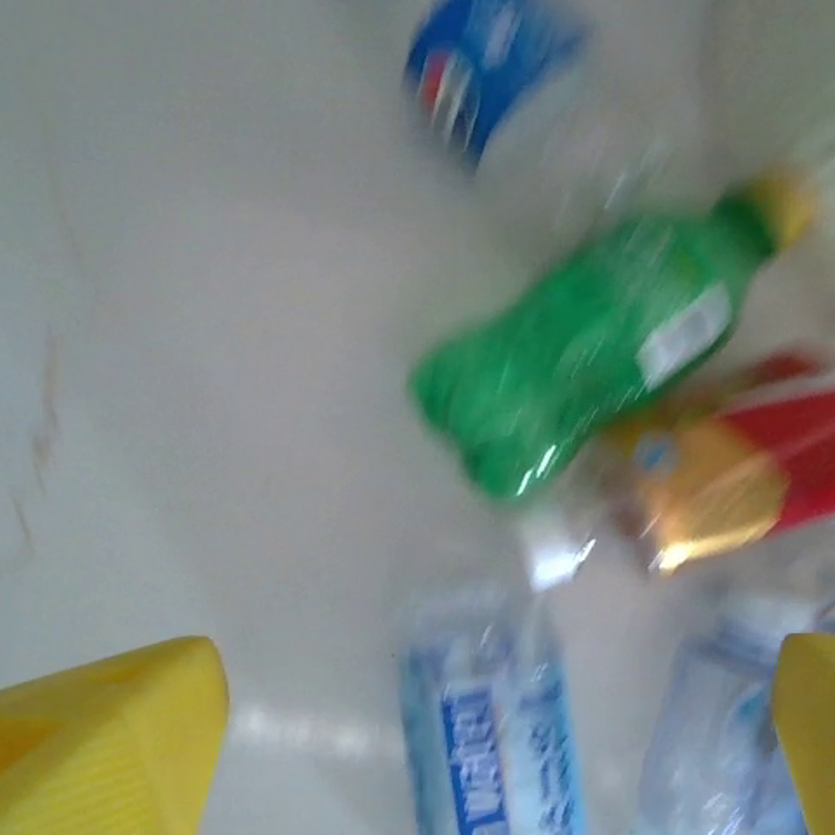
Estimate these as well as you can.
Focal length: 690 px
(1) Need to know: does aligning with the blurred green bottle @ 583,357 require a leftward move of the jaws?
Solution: No.
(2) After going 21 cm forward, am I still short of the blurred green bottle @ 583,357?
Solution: No.
